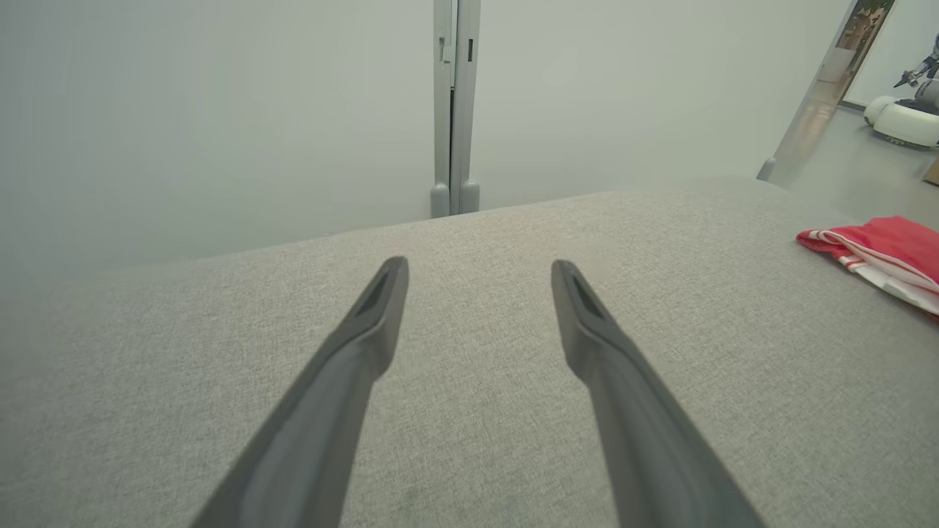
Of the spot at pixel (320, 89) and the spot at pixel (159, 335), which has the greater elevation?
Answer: The spot at pixel (320, 89).
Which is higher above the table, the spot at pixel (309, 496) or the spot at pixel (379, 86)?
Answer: The spot at pixel (309, 496).
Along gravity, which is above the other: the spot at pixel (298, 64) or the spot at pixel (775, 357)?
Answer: The spot at pixel (298, 64).
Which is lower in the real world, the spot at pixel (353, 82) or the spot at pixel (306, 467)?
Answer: The spot at pixel (353, 82).
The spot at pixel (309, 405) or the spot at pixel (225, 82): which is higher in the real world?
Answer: The spot at pixel (309, 405).
